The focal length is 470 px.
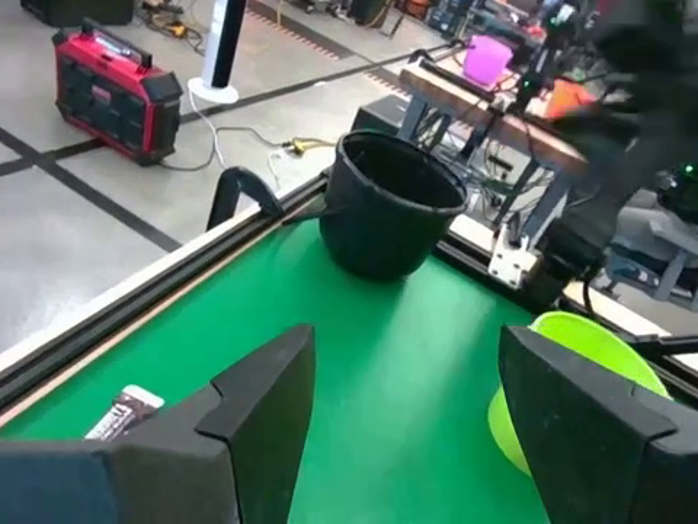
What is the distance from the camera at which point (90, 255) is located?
1.626 metres

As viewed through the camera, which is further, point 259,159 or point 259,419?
point 259,159

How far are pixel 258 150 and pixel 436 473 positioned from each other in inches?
93.64

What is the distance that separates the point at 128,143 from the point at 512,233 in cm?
179.4

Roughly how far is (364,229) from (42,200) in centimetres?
165.3

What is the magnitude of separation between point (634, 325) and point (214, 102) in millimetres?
2657

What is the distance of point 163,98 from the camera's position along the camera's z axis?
75.15 inches

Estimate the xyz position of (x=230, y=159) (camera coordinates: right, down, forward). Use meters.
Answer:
(-0.596, -0.518, 2.417)

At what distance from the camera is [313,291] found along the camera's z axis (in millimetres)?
555

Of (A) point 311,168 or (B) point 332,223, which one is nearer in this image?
(B) point 332,223

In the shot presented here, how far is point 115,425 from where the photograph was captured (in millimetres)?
353

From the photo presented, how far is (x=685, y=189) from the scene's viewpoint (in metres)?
1.557

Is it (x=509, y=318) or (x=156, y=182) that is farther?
(x=156, y=182)

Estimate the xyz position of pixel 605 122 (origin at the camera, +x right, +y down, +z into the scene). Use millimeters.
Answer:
(208, -112, 370)

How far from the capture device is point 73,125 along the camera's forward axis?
2153mm

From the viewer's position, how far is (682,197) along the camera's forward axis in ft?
5.177

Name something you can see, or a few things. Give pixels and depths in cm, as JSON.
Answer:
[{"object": "black bucket", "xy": [390, 219], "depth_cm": 52.9}]

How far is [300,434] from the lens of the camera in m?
0.093
